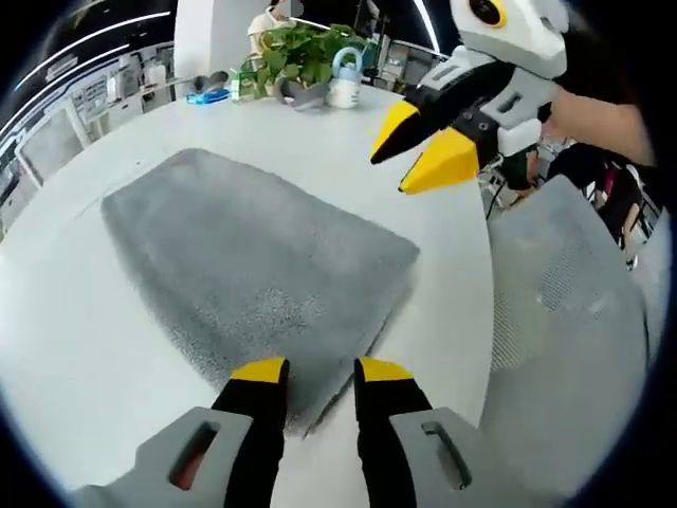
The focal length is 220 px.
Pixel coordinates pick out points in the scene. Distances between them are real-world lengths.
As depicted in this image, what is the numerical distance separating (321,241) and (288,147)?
0.720 ft

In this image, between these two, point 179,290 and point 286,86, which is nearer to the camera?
point 179,290

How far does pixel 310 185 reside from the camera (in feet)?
0.877

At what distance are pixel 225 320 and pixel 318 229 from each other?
0.119m

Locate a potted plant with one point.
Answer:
[302, 48]

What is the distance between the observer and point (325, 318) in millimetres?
155

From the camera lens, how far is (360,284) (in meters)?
0.177

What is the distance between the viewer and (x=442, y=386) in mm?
136

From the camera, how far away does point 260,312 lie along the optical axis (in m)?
0.150

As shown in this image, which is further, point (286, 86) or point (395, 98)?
point (395, 98)

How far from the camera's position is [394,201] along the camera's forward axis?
27.5 centimetres

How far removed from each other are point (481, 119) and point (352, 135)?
0.377 m

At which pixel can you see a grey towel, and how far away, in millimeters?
(254, 249), 186 millimeters

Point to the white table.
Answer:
[63, 349]

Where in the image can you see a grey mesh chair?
[571, 307]

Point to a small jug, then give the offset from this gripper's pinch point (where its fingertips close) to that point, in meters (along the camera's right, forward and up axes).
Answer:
[344,79], offset (0.042, 0.376, 0.565)

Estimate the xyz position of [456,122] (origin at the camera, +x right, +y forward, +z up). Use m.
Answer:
(0.069, 0.092, 0.074)

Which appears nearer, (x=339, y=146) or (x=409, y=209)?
(x=409, y=209)

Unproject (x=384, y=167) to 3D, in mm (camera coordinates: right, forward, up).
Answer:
(87, 335, 145)

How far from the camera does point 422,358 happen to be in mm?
151

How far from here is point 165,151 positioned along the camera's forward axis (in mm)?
304

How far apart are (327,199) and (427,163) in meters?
0.160
